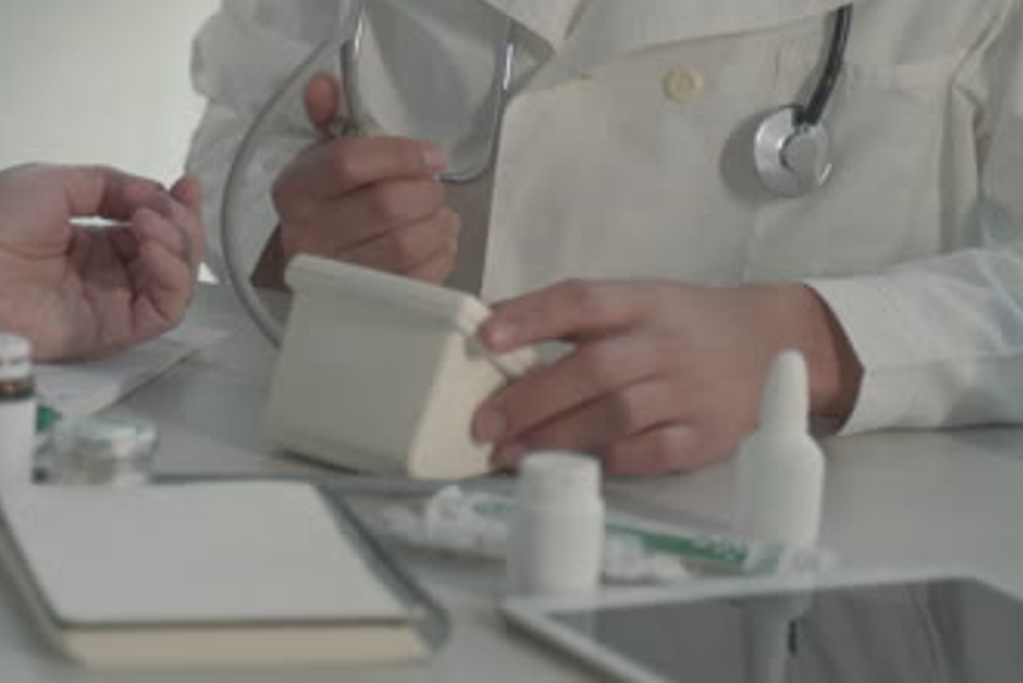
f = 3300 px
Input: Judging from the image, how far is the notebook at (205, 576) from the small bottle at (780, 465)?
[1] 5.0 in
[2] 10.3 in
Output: 2
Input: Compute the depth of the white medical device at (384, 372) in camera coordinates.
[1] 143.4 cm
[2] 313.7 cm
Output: 1
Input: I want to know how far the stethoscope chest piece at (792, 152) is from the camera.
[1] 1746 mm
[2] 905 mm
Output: 1
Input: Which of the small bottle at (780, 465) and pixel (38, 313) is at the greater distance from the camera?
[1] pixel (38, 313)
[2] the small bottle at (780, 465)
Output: 1
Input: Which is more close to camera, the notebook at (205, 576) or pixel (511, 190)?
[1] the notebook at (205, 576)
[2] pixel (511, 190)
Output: 1
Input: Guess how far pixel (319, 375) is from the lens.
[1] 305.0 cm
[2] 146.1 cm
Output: 2
